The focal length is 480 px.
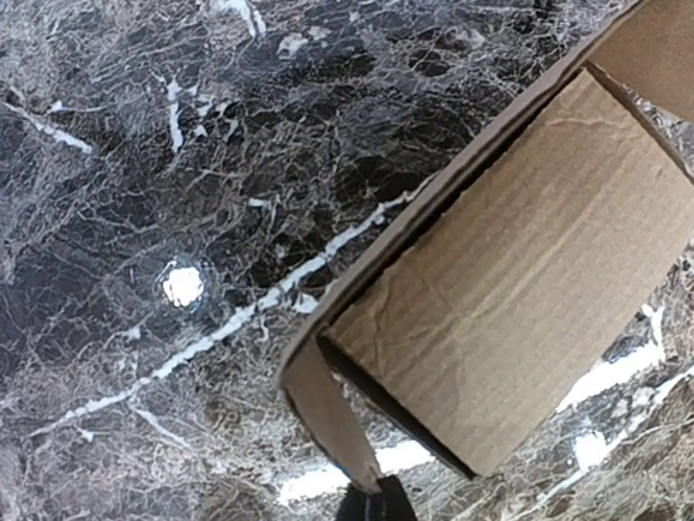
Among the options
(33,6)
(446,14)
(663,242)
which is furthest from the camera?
(33,6)

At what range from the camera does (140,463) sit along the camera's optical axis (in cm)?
23.5

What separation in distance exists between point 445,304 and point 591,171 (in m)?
0.052

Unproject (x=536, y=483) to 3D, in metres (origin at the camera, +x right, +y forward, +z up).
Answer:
(0.096, 0.218, -0.116)

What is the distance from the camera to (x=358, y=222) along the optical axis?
22.6cm

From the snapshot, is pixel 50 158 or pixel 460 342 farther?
pixel 50 158

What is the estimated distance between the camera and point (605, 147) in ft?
0.375

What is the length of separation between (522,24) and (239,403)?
0.241 m

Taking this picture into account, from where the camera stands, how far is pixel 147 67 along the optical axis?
0.771ft

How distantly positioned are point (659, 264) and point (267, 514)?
0.217m

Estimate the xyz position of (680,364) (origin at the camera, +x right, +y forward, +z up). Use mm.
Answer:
(177, 212, -58)

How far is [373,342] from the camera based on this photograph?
118mm

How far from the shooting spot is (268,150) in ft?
0.752

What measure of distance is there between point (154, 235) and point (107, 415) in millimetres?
104

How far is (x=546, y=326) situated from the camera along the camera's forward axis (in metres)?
0.116

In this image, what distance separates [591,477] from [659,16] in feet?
0.740

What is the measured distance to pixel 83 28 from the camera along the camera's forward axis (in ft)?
0.784

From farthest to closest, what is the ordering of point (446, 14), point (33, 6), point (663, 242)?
point (33, 6) > point (446, 14) > point (663, 242)

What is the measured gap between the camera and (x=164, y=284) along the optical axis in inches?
9.18

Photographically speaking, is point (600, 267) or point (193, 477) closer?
point (600, 267)

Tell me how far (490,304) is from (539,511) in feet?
0.563

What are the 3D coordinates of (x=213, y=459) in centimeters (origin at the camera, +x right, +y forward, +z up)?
(-7.0, 23.1, -10.3)
